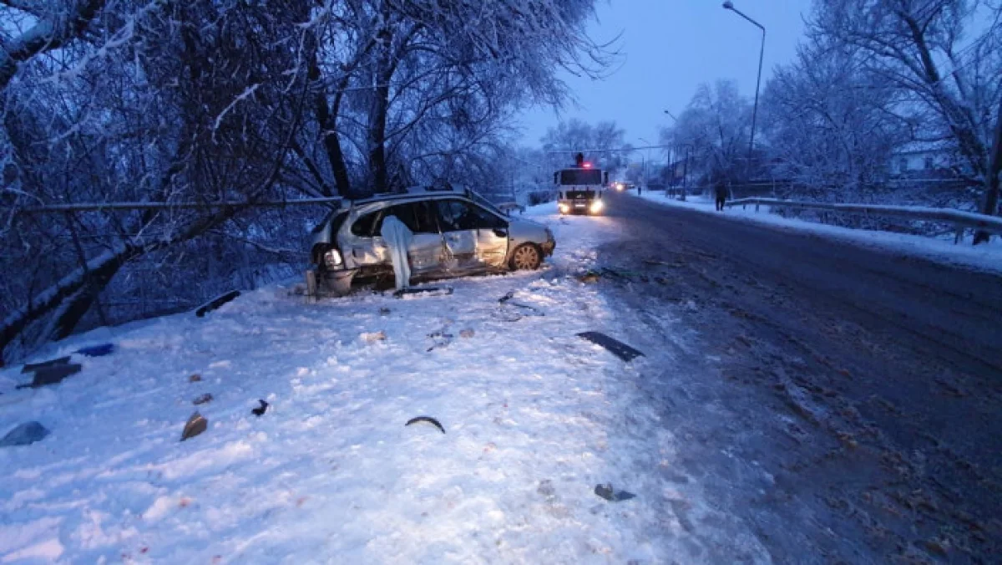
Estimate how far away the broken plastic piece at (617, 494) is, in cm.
248.4
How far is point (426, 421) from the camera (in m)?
3.215
